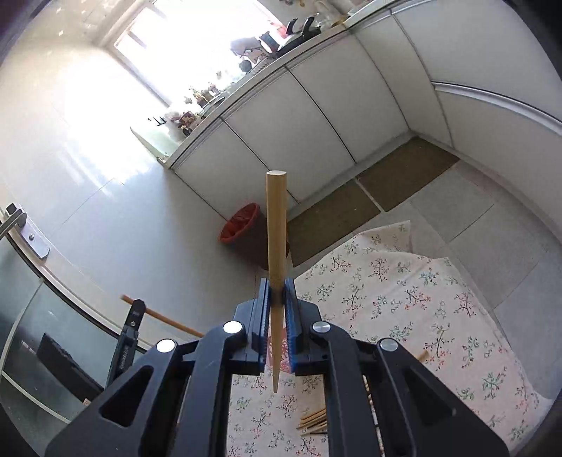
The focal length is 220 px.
Q1. Tell me the distance from the viewpoint to point (203,89).
A1. ~1311 mm

Q2. Tell me the distance from the viewpoint to point (248,390).
A2. ~436 mm

Q3. Tell me the distance from the viewpoint to point (232,336).
A3. ~74 mm

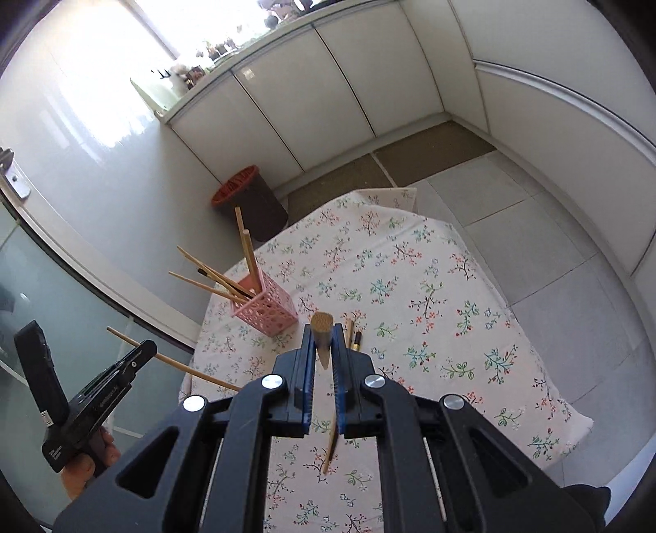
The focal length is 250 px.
Q4. Tell me the distance from the viewpoint to point (462,228).
A4. ~691 mm

Q5. Tell me the distance from the viewpoint to point (515,423).
A5. ~192 mm

Q6. Tell me the distance from the viewpoint to point (106,260).
A6. ~417 mm

